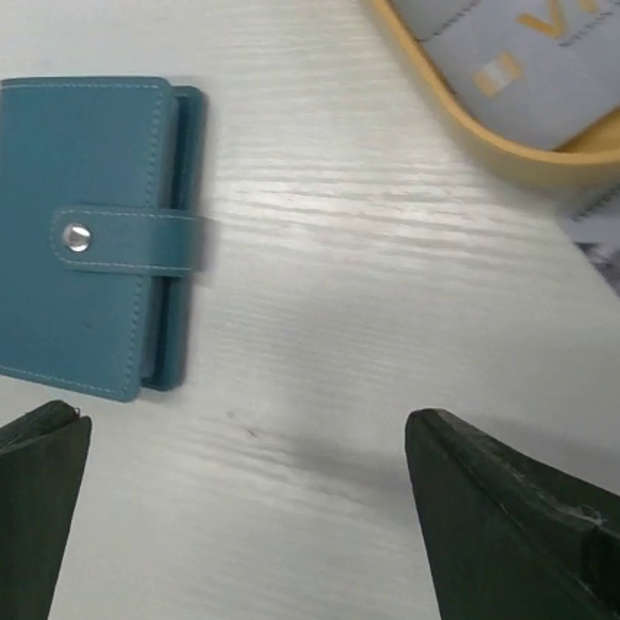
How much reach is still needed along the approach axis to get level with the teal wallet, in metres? ~0.076 metres
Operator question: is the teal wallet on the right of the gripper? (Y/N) N
